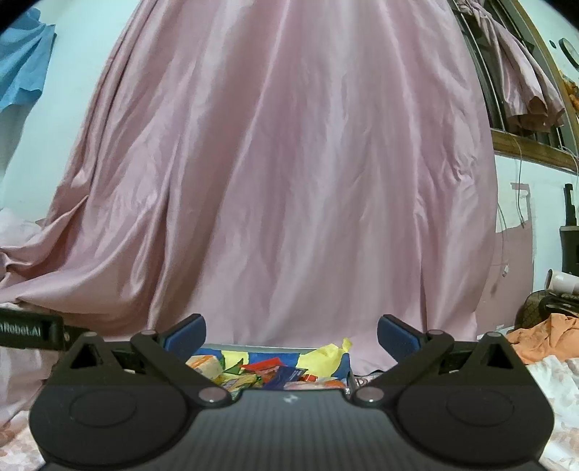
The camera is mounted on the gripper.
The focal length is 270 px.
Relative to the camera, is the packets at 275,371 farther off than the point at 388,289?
Nope
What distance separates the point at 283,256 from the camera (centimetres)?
About 51.9 cm
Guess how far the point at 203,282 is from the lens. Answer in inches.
About 22.0 in
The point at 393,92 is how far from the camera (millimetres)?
About 528 mm
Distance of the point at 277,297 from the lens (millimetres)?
About 525 mm
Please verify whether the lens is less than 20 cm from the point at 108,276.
Nope
